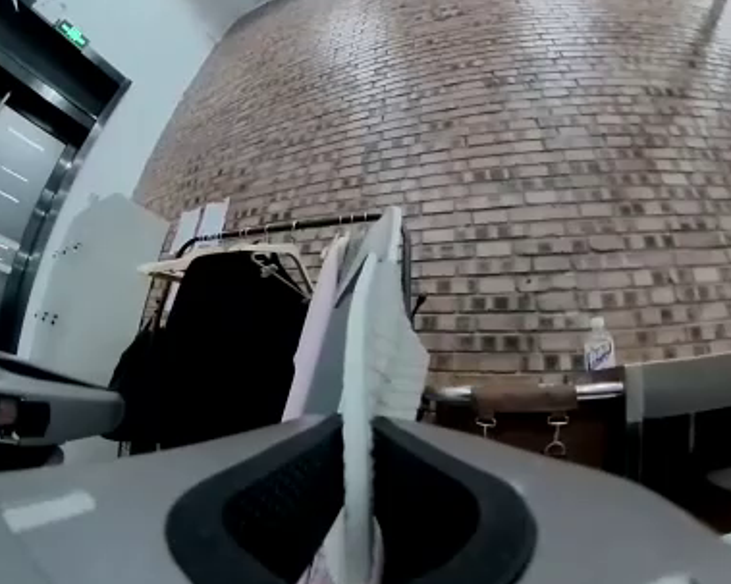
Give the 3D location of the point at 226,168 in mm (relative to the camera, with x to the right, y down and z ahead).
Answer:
(-843, -737, 1560)

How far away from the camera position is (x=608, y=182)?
2.626 feet

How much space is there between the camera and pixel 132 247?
1413 millimetres

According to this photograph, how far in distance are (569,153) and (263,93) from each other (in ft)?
6.328

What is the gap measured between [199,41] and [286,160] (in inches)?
113.47

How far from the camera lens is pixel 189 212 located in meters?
1.552

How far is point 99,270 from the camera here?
1.271 meters

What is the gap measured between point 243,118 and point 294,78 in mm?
443

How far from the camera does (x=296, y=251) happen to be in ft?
2.933

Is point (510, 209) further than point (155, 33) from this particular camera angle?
No

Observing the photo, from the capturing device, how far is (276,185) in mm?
1342

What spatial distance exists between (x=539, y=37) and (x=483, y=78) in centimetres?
49.3

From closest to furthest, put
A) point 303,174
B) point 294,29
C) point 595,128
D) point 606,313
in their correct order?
point 606,313
point 595,128
point 303,174
point 294,29

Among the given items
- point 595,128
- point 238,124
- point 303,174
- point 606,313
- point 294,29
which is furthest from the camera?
point 294,29

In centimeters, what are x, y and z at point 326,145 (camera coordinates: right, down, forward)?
(-18.9, -71.3, 130.3)

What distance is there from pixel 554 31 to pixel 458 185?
120.6 centimetres

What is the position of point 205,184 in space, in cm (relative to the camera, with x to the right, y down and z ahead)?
(-100.0, -66.0, 159.5)

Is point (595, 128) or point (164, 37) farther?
point (164, 37)

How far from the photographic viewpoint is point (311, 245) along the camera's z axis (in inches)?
45.66

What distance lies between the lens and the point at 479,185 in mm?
975

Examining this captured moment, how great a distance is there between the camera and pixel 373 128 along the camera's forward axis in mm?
1235

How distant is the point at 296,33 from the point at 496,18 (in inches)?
66.98

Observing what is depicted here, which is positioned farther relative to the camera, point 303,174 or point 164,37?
point 164,37
